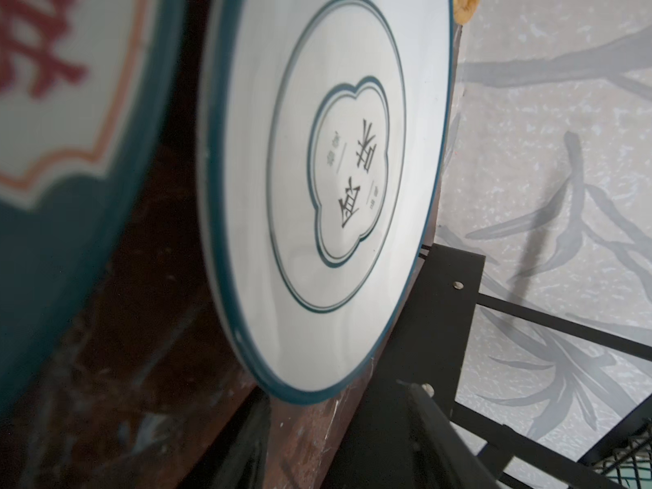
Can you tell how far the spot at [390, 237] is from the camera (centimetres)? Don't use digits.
Nineteen centimetres.
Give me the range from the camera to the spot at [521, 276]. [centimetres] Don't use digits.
Forty centimetres.
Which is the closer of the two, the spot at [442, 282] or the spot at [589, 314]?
The spot at [442, 282].
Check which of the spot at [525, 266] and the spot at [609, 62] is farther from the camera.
The spot at [525, 266].
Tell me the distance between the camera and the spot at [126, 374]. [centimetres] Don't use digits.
Seven centimetres.
